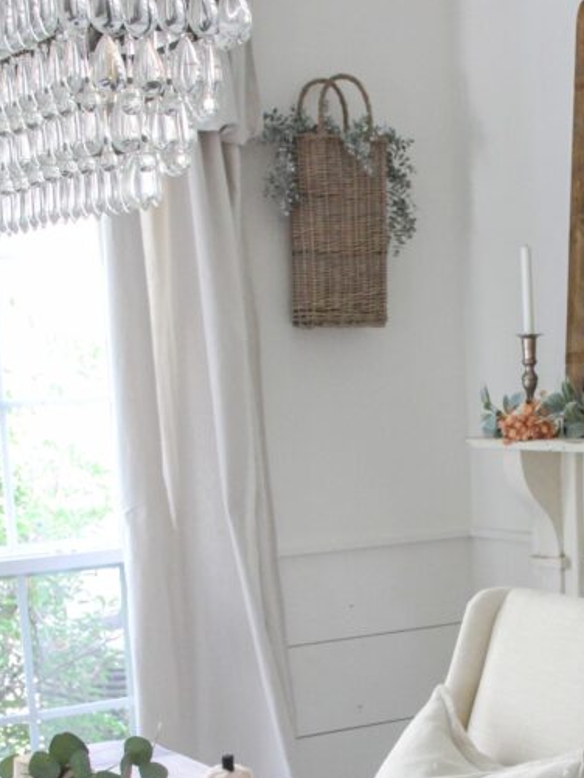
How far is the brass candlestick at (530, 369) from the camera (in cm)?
370.1
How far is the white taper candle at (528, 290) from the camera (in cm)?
360.1
